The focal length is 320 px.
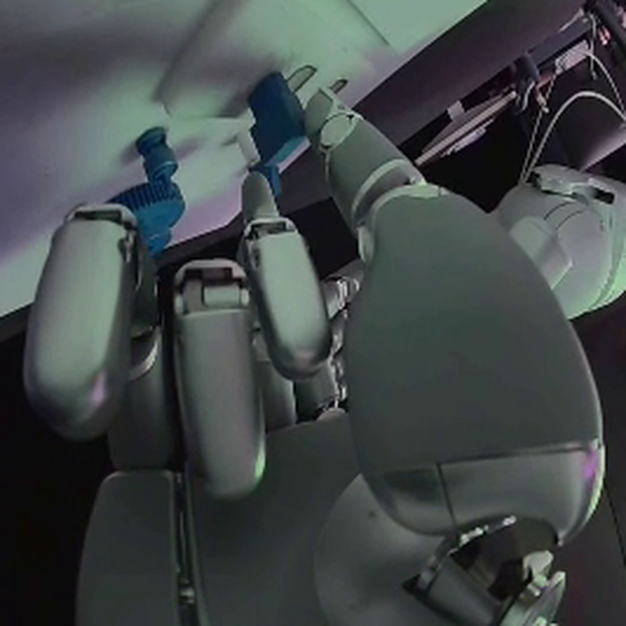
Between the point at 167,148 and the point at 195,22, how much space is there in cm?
4.9

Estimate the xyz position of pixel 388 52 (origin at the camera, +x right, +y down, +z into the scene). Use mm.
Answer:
(44, -124, 158)

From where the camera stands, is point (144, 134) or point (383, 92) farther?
point (383, 92)

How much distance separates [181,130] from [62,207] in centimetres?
6.1

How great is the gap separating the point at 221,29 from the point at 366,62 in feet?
0.346

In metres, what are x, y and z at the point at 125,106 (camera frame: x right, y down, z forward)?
(-0.066, -0.053, 0.089)

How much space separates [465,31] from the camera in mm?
190

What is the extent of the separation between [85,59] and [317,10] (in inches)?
3.16

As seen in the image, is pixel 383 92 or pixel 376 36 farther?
pixel 383 92

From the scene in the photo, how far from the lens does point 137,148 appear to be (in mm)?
113

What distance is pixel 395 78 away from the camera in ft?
0.690

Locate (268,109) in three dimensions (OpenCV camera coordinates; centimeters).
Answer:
(-1.8, -6.3, 11.1)

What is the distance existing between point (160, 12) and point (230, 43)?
25 millimetres

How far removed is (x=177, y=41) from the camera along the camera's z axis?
77mm

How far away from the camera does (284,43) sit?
3.82 inches

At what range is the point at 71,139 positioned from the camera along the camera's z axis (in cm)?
8.4

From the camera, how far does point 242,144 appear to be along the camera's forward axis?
0.533 ft

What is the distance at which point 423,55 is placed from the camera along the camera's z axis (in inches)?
7.63

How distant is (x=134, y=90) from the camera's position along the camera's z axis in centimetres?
8.5

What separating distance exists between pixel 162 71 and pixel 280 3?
4.3cm
